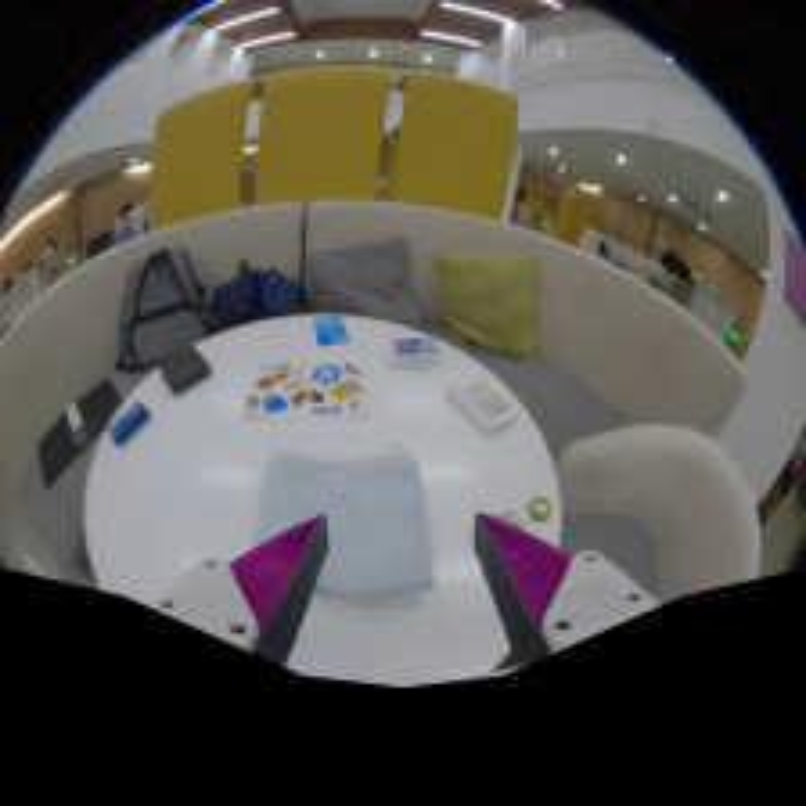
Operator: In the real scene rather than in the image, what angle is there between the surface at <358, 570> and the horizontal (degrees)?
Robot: 4
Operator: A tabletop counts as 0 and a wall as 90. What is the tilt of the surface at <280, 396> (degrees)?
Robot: 2
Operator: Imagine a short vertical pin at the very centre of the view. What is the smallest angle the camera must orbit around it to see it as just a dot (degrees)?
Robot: 49
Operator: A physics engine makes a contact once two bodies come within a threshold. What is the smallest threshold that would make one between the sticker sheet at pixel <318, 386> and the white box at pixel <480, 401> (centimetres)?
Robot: 13.8
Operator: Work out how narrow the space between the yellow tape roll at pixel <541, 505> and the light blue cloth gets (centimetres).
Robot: 15.1
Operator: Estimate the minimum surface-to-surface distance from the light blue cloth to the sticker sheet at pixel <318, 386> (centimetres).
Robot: 9.3
